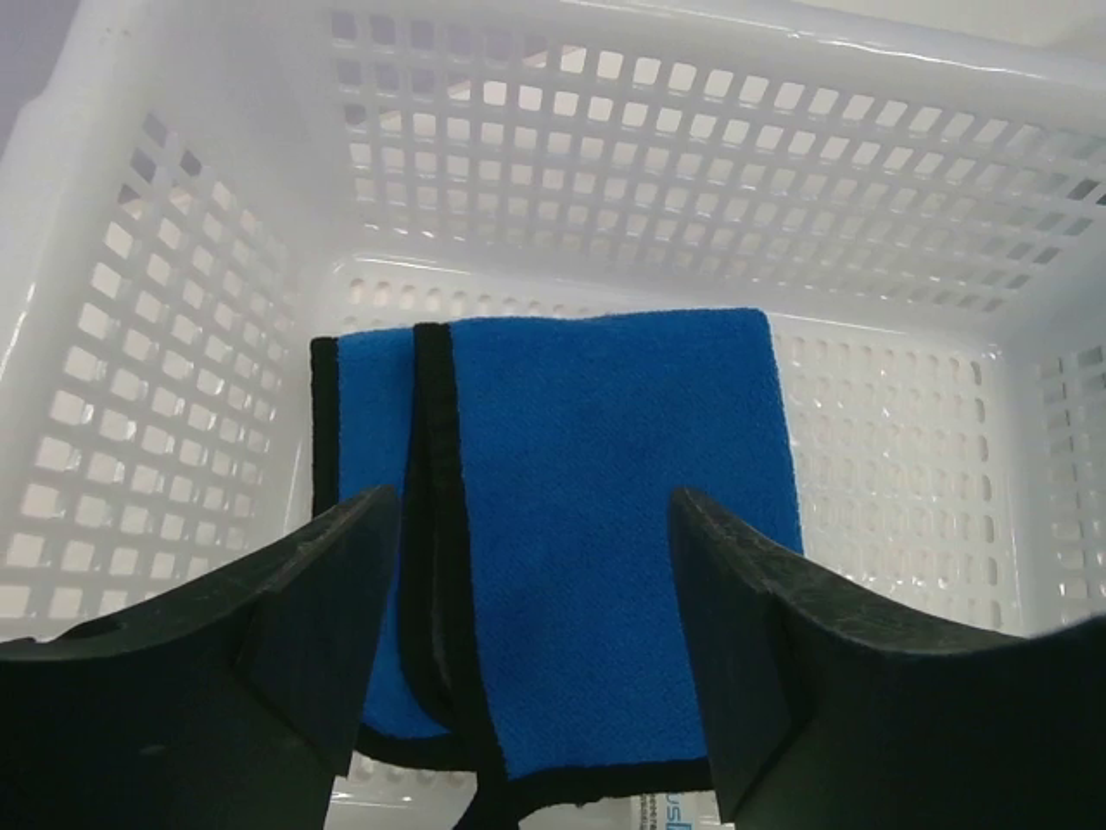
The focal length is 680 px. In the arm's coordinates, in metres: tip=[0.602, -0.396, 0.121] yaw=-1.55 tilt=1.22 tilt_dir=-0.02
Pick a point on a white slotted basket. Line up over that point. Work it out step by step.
White slotted basket: pixel (239, 180)
Going straight down, the gripper lands at: (515, 538)
Gap right in the image ≈ -0.083 m
Gap up in the image ≈ 0.096 m
Image right, in the arm's axes = (cos(yaw), sin(yaw)) = (cos(-1.55), sin(-1.55)) = (0.021, -1.000)
Image up, in the arm's axes = (-sin(yaw), cos(yaw)) = (1.000, 0.021)
Move = gap right * image right + gap up * image up = -0.083 * (0.021, -1.000) + 0.096 * (1.000, 0.021) = (0.094, 0.085) m
Goal = tip + move = (0.602, -0.396) + (0.094, 0.085) = (0.696, -0.311) m
Length of the move = sqrt(0.094^2 + 0.085^2) = 0.127 m
Lined up before moving (within 0.02 m)? 0.127 >= 0.02, so no
